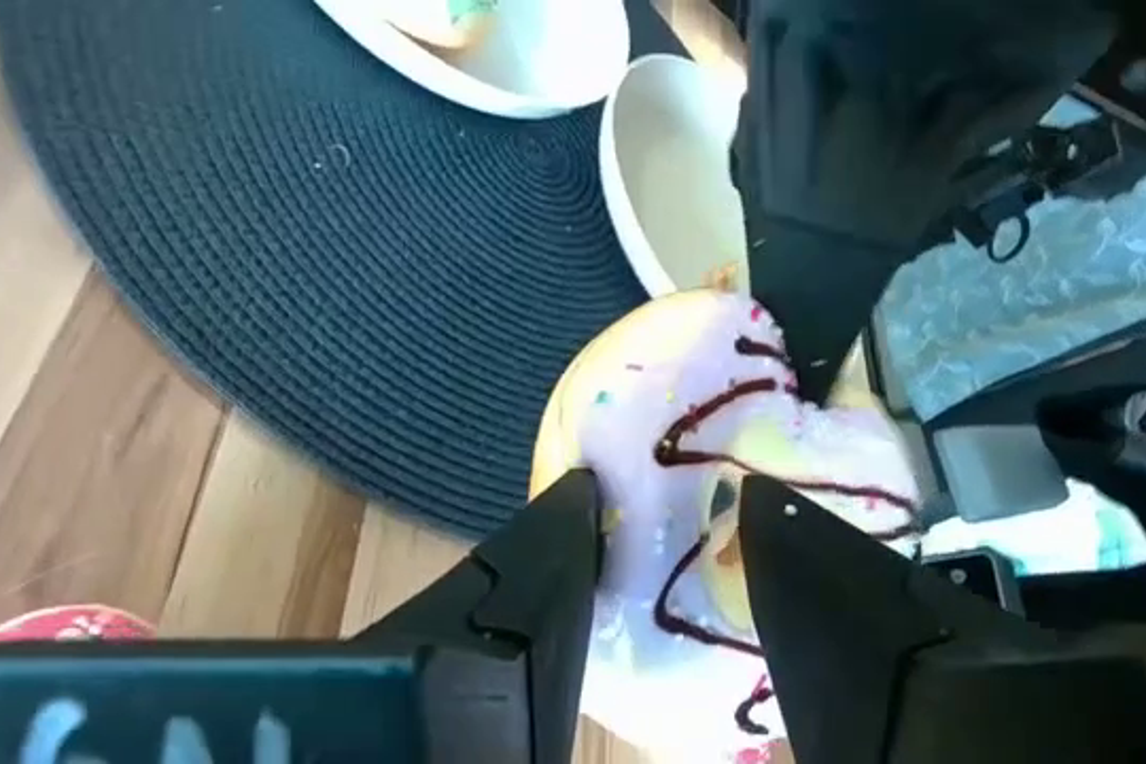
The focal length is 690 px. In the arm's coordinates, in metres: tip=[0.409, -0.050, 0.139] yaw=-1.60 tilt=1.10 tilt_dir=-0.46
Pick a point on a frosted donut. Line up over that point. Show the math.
Frosted donut: at (680, 414)
Spot straight below the gripper: (678, 511)
Offset right in the picture ≈ -0.002 m
Offset up in the picture ≈ 0.016 m
Picture right, in the arm's axes = (cos(yaw), sin(yaw)) = (cos(-1.60), sin(-1.60)) = (-0.029, -1.000)
Picture up, in the arm's axes = (-sin(yaw), cos(yaw)) = (1.000, -0.029)
Move = offset right × picture right + offset up × picture up = -0.002 × (-0.029, -1.000) + 0.016 × (1.000, -0.029) = (0.016, 0.002) m
Target = tip + move = (0.409, -0.050) + (0.016, 0.002) = (0.425, -0.048) m
Length of the move = √(0.016² + 0.002²) = 0.016 m
Lined up before the move (within 0.02 m)? 0.016 < 0.02, so yes
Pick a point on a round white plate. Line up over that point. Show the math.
Round white plate: at (669, 119)
Spot straight below the gripper: (678, 511)
Offset right in the picture ≈ 0.098 m
Offset up in the picture ≈ 0.300 m
Picture right, in the arm's axes = (cos(yaw), sin(yaw)) = (cos(-1.60), sin(-1.60)) = (-0.029, -1.000)
Picture up, in the arm's axes = (-sin(yaw), cos(yaw)) = (1.000, -0.029)
Move = offset right × picture right + offset up × picture up = 0.098 × (-0.029, -1.000) + 0.300 × (1.000, -0.029) = (0.297, -0.107) m
Target = tip + move = (0.409, -0.050) + (0.297, -0.107) = (0.706, -0.157) m
Length of the move = √(0.297² + (-0.107)²) = 0.316 m
Lined up before the move (within 0.02 m)? 0.316 ≥ 0.02, so no
